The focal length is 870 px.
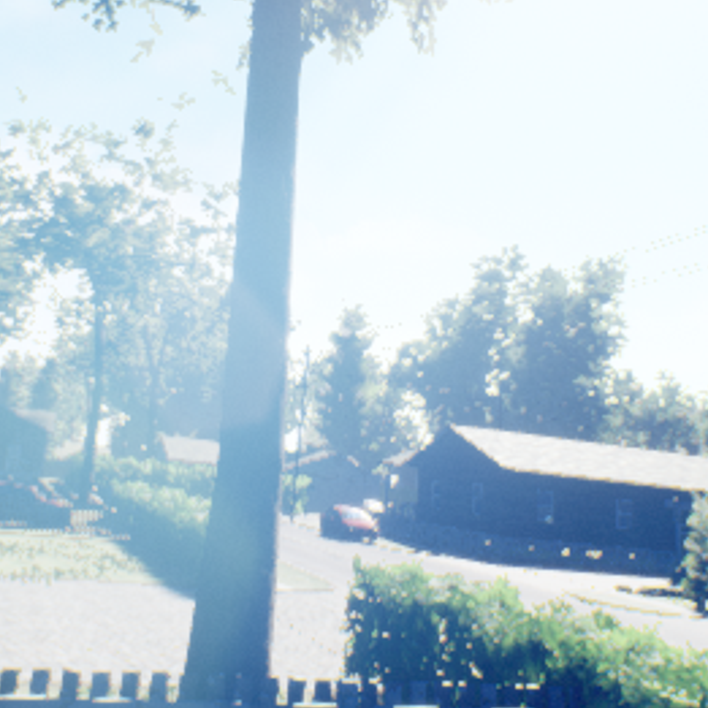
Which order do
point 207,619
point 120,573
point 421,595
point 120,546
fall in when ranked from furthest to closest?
point 120,546 > point 120,573 > point 421,595 > point 207,619

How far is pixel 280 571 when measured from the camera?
92.3ft

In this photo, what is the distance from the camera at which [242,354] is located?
27.3ft

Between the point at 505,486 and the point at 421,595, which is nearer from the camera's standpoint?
the point at 421,595

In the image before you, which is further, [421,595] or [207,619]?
[421,595]

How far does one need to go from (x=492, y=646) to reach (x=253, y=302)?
4730mm

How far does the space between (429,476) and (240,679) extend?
48.2 m

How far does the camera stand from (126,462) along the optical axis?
236ft

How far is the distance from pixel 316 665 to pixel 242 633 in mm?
7658

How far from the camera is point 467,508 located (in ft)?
166

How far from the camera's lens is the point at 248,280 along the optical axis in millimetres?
8384

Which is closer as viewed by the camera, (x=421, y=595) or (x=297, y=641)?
(x=421, y=595)

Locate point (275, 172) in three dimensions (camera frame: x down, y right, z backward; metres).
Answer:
(-1.85, -0.81, -8.49)

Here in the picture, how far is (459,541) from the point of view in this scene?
4543cm

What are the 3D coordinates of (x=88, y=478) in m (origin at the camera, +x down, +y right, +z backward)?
(7.04, -15.93, -52.35)

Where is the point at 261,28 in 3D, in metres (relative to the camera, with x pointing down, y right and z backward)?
(-3.42, -0.98, -8.62)

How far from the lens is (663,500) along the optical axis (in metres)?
51.1

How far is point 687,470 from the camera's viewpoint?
54.1 metres

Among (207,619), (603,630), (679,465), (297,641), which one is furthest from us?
(679,465)

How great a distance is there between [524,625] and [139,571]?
1751 centimetres

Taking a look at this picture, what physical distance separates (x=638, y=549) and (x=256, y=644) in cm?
4557

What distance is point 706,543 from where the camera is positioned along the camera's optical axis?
106 feet

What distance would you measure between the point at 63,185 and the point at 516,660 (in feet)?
152
